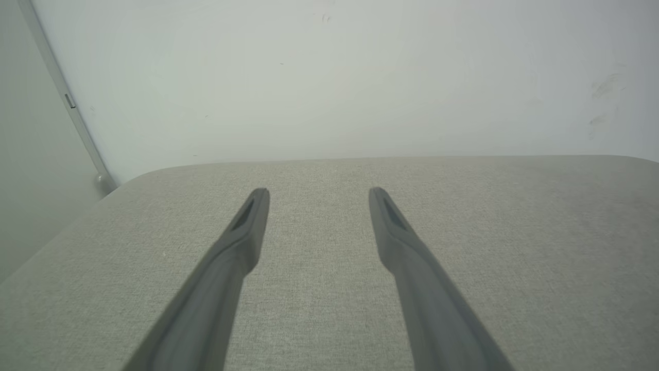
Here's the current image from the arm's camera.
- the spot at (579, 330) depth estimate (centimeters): 19.4
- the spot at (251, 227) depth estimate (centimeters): 8.5
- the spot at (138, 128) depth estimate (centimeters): 67.8
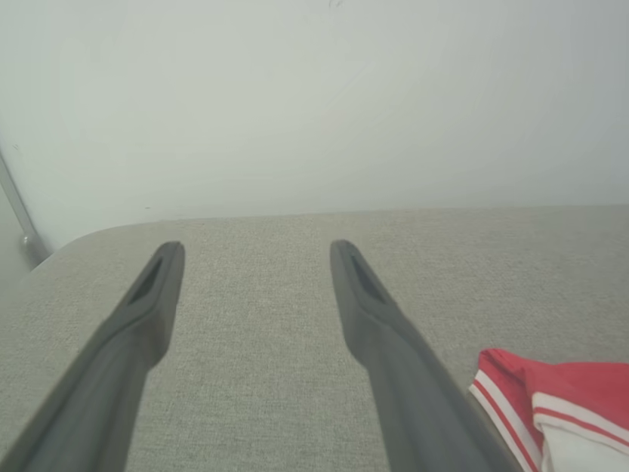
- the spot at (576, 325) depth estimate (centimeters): 28.8
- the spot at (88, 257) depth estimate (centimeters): 42.8
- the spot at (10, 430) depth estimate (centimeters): 22.6
